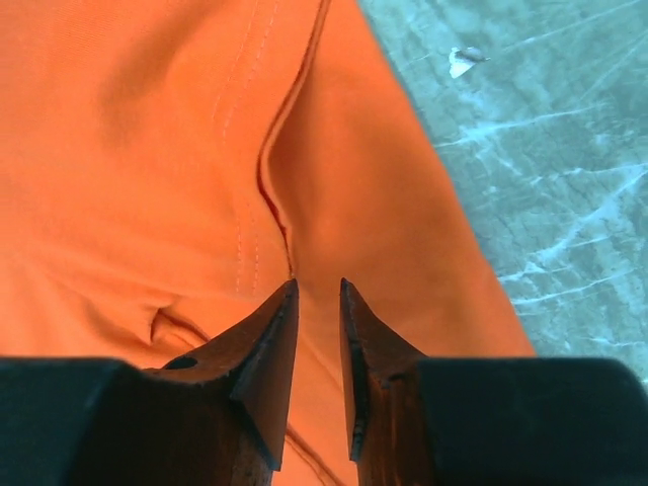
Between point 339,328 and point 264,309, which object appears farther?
point 339,328

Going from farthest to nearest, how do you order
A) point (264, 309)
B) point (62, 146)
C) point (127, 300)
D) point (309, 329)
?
point (309, 329) → point (127, 300) → point (62, 146) → point (264, 309)

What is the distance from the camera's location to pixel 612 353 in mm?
207

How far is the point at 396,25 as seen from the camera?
0.13 m

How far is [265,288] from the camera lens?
0.552 ft

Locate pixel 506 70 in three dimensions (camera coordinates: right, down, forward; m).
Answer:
(0.063, -0.061, 0.142)

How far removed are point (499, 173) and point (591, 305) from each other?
89 mm

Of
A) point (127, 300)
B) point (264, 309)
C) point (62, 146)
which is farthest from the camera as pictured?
point (127, 300)

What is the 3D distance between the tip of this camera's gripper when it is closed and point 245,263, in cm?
3.4

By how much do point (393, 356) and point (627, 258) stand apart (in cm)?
16.0

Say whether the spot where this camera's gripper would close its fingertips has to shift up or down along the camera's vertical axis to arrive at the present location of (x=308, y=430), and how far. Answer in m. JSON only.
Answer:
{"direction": "down", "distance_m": 0.086}

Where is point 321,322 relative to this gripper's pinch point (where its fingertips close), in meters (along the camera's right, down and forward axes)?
(0.001, 0.019, 0.033)

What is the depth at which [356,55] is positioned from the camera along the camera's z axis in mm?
133

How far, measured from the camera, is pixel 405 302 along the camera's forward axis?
0.581 feet

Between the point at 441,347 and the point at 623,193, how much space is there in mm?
102

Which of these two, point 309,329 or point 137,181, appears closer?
point 137,181

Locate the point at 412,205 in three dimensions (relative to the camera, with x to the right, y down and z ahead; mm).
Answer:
(32, -14, 157)

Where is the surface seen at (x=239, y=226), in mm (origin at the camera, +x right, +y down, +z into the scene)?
(-36, -6, 156)

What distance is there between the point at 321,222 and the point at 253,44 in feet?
0.22

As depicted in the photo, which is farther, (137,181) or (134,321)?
(134,321)

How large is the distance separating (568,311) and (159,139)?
0.20 meters

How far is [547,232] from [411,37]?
0.10m

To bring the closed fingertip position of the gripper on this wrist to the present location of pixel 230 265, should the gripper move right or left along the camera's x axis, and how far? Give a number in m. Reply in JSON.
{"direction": "left", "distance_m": 0.036}

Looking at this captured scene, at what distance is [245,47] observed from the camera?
12.8 cm

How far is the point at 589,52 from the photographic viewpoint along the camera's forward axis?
141 mm

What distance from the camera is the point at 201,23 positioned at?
126 millimetres

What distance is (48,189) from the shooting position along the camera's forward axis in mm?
146
